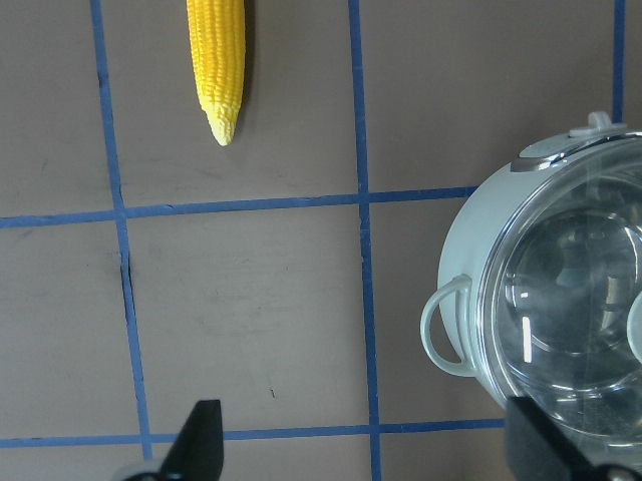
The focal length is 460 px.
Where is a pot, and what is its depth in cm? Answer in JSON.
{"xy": [463, 290], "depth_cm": 33.4}
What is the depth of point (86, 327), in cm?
46.7
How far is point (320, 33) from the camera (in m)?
0.43
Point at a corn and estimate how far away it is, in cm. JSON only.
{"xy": [220, 61], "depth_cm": 39.5}
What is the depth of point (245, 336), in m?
0.47
